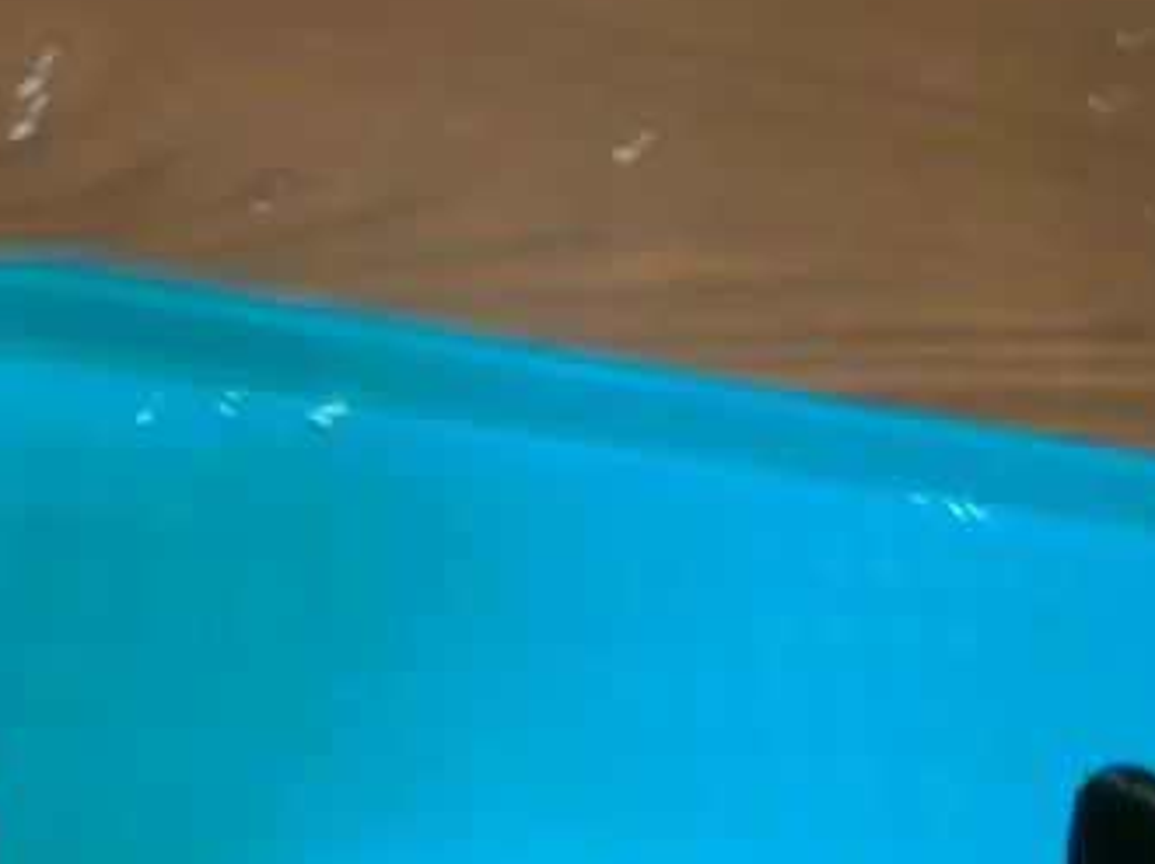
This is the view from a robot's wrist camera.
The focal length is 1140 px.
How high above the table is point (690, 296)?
0.0 cm
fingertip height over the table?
13.1 cm
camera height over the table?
22.6 cm
